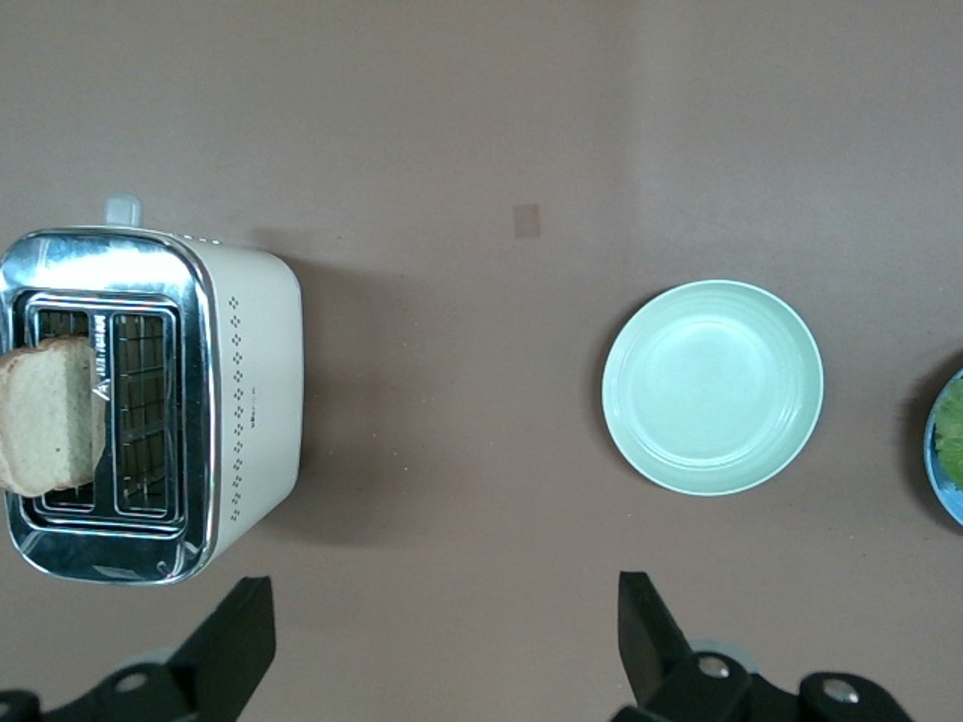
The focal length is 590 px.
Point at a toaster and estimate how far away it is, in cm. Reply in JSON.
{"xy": [188, 319], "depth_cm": 38.0}
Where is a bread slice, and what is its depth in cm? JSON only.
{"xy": [51, 424], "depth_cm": 38.2}
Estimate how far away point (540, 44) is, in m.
0.521
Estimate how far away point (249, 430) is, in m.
0.439
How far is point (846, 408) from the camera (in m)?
0.546
